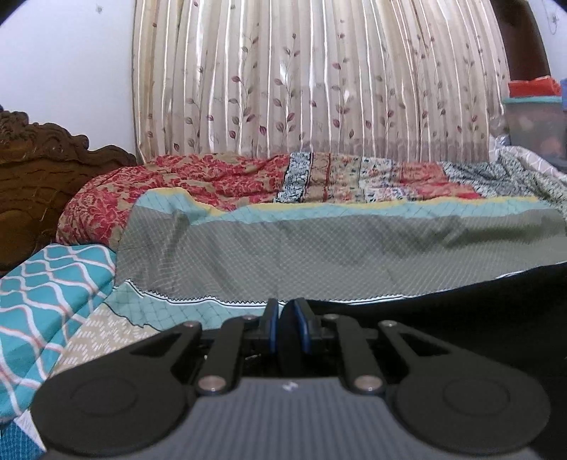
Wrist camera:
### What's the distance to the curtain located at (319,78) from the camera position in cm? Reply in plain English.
From where the picture was taken, the curtain located at (319,78) is about 108.4cm away.

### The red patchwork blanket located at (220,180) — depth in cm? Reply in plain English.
From where the picture was taken, the red patchwork blanket located at (220,180) is about 92.9cm away.

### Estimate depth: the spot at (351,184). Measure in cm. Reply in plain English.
In this image, the depth of the spot at (351,184) is roughly 91.0cm.

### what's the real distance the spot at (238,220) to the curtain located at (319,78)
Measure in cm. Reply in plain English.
The estimated distance from the curtain located at (319,78) to the spot at (238,220) is 87.8cm.

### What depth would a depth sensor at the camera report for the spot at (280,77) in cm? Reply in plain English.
The camera is separated from the spot at (280,77) by 108.6cm.

